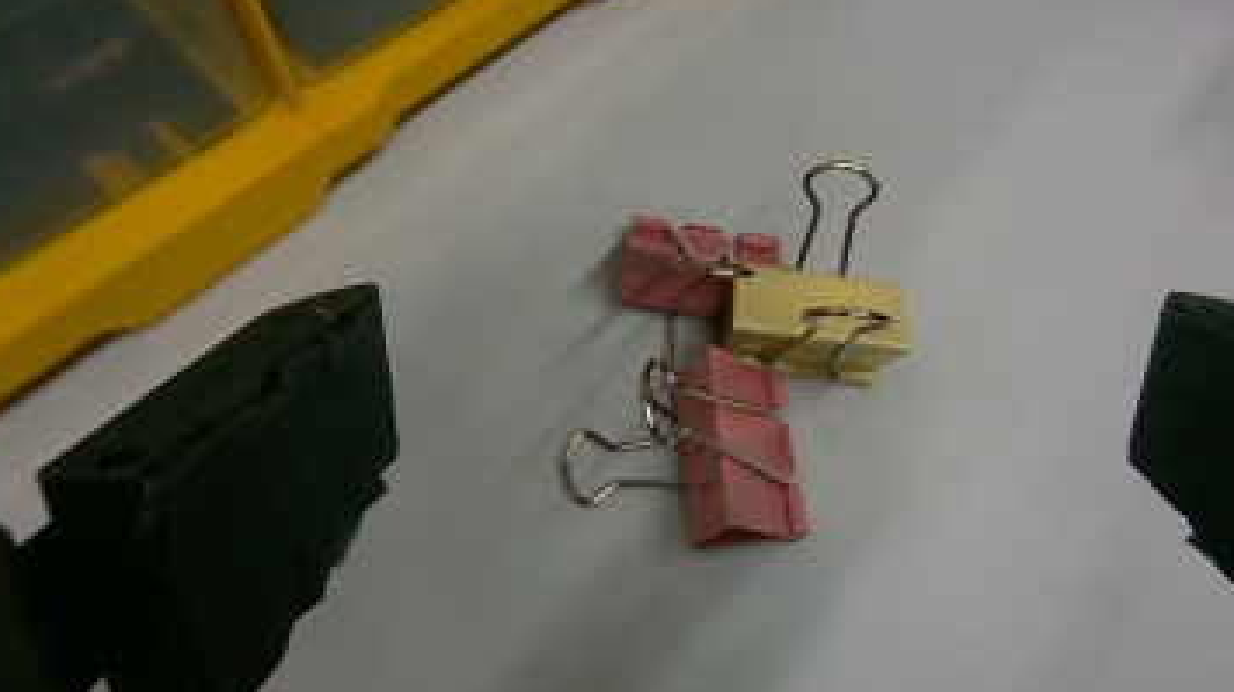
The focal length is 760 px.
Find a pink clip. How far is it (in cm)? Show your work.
Position in the image: (745, 505)
Endpoints: (728, 354), (748, 537)
Size in the image = √((748 - 728)² + (537 - 354)²) = 184 px
Actual size ≈ 4.1 cm
Distance = focal length · actual size / size in the image = 760 · 4.1 / 184 = 16.9 cm
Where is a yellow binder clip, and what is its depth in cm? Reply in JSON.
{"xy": [818, 325], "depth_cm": 17.4}
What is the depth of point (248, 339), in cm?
7.5
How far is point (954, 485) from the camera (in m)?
0.189
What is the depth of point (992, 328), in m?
0.213
